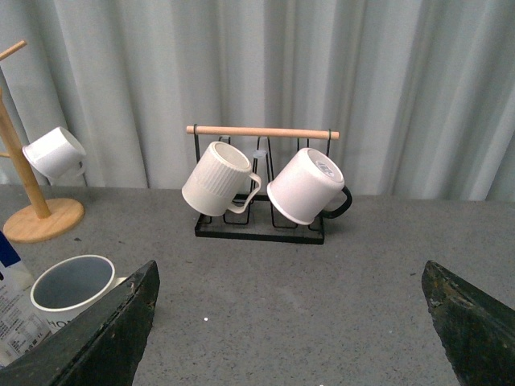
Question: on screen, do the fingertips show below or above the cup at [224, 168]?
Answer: In the image, the fingertips are below the cup at [224, 168].

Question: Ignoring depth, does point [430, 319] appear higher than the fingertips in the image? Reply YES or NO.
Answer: NO.

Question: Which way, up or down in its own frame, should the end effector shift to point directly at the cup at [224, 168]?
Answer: Move the gripper down.

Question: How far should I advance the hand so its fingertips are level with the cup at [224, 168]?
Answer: Estimated 359 mm.

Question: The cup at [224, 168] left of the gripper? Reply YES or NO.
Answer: YES

